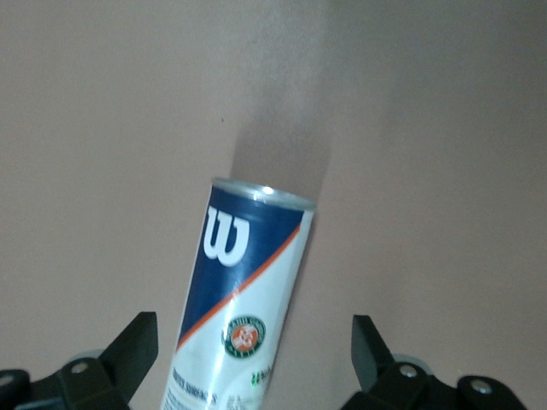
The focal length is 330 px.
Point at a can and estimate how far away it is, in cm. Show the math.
Pixel: (240, 308)
Edges: (188, 291), (286, 314)
Size in pixels = √((286 − 188)² + (314 − 291)²) = 101 px
Actual size ≈ 6.8 cm
Depth = focal length × actual size / size in pixels = 330 × 6.8 / 101 = 22.2 cm
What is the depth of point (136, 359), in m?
0.128
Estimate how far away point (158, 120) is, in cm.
27.3
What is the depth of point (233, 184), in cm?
20.8
